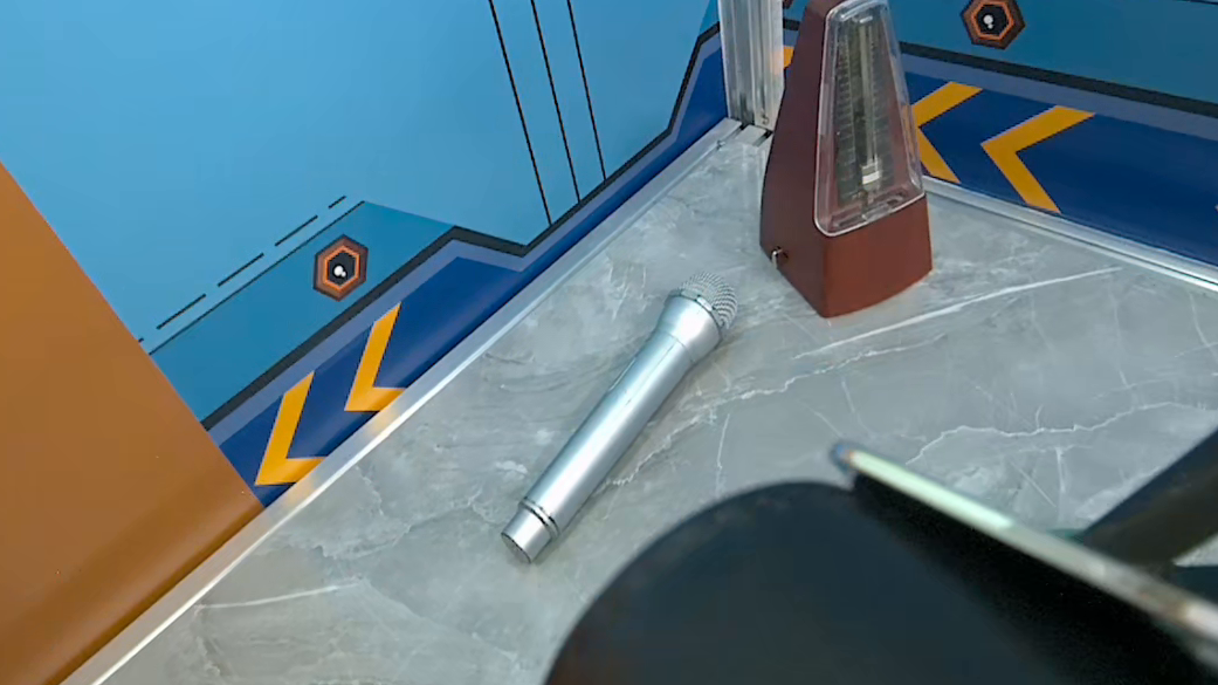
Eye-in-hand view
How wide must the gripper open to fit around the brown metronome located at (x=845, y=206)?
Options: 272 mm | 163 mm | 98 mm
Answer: 98 mm
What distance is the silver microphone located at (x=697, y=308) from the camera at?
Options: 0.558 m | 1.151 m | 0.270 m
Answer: 0.558 m
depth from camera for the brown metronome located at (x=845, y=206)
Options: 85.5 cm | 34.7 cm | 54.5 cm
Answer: 54.5 cm
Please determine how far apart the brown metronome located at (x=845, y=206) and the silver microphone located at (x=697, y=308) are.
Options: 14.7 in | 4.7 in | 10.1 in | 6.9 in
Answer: 4.7 in
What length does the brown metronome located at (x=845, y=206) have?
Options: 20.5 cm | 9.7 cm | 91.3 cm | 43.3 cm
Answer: 20.5 cm
